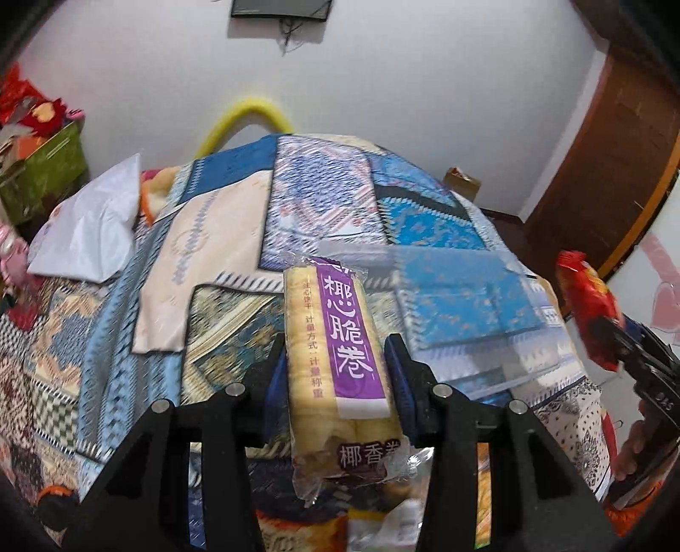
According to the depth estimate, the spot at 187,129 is 940 mm from the camera.
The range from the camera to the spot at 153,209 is 467 mm.
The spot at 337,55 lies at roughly 839 mm from the camera.
